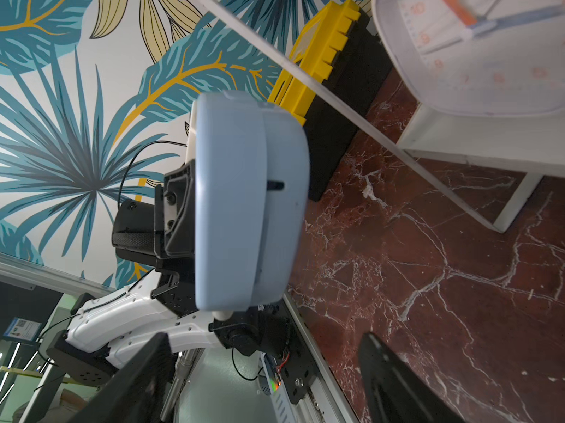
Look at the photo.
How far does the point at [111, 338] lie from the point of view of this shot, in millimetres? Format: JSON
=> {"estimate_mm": 352}
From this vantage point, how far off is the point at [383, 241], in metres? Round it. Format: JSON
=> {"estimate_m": 0.38}
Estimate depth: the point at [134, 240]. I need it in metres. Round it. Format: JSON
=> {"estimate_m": 0.26}
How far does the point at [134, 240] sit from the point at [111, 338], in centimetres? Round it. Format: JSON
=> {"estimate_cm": 21}
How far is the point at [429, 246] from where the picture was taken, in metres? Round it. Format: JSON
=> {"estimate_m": 0.32}
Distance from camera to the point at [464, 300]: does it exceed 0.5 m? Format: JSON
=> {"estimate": false}
